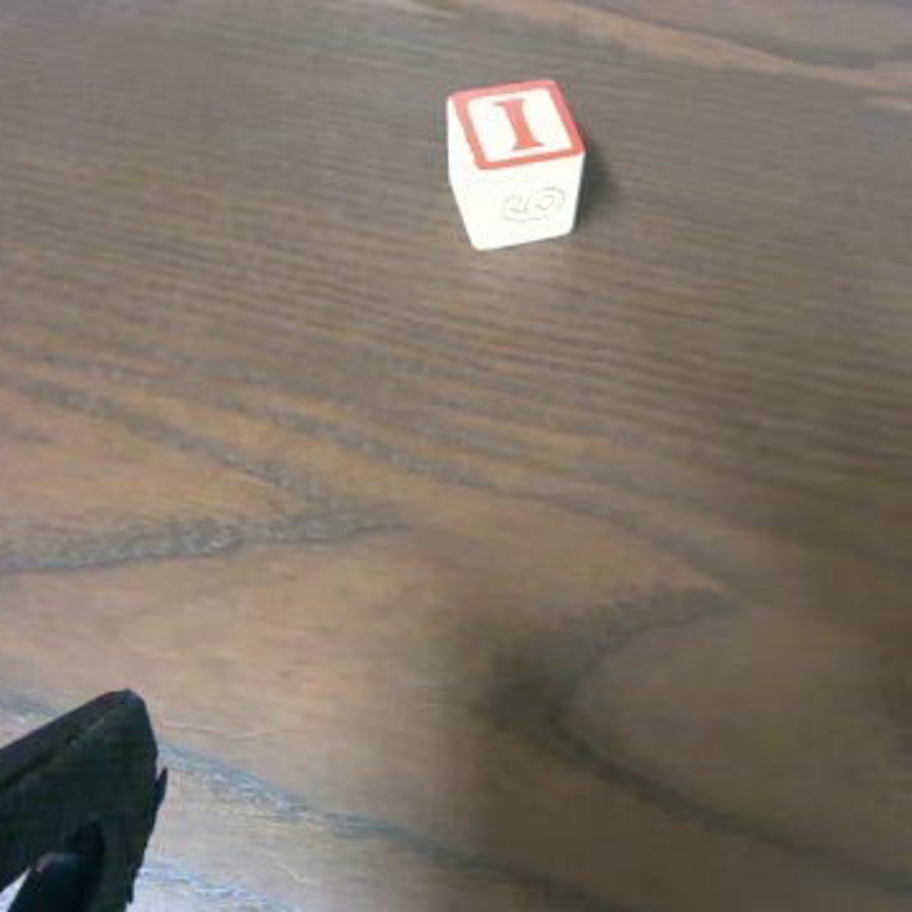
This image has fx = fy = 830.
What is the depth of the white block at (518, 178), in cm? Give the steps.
True size: about 4.0 cm
Endpoints: (501, 86), (530, 238)
Size in the image = sqrt((530 - 501)^2 + (238 - 86)^2) = 155 px
Depth = focal length * true size / size in the image = 830 * 4.0 / 155 = 21.4 cm
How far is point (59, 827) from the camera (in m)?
0.082
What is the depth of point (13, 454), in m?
0.194
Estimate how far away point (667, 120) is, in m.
0.261
